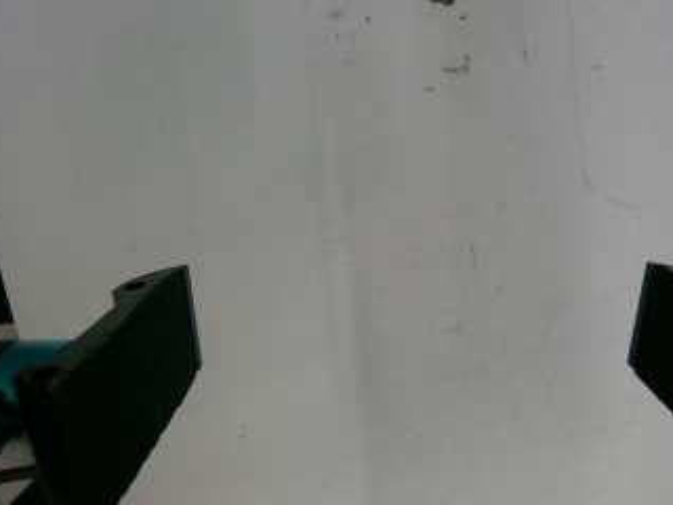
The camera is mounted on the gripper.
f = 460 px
Prompt: What distance is the spot at pixel (13, 26) from the camera at? Roughly is fine. Spell it out.
Response: twenty-two centimetres

Prompt: What distance is the spot at pixel (194, 41) from the camera at? Roughly is fine. Spell it out.
Response: twenty-two centimetres

Prompt: What distance is the spot at pixel (331, 335) from the camera at? Roughly is fine. Spell it out.
Response: twenty-four centimetres

Prompt: What distance is the spot at pixel (83, 207) from the camera at? Roughly is fine. Spell it out.
Response: twenty-three centimetres

Prompt: What distance is the spot at pixel (72, 304) from the camera at? Roughly is fine. Spell it out.
Response: twenty-four centimetres

